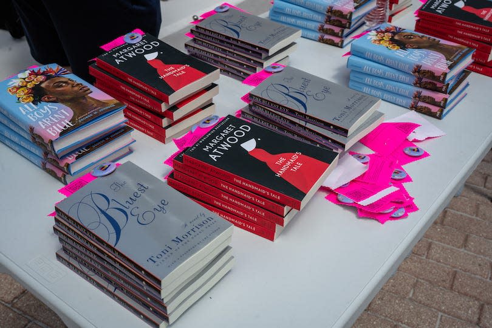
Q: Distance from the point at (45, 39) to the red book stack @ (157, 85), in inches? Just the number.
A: 15
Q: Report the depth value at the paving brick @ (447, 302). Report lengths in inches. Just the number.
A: 65
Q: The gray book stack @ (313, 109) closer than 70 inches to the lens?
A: yes
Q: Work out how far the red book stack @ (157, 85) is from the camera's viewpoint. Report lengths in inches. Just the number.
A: 48
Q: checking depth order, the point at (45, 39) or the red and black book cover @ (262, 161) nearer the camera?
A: red and black book cover @ (262, 161)
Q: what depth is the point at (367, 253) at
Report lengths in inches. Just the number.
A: 43
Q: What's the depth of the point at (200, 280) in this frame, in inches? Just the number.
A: 40
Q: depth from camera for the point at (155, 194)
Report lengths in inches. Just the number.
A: 42
